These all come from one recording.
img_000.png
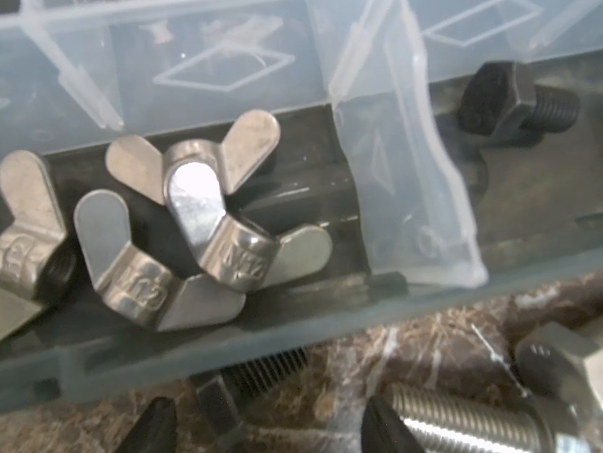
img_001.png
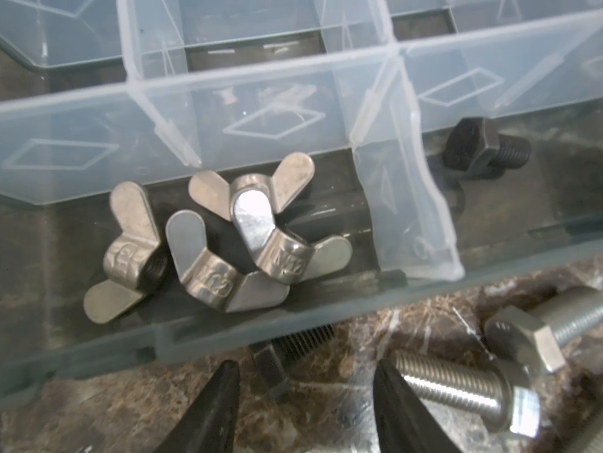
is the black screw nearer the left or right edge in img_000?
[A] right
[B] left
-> A
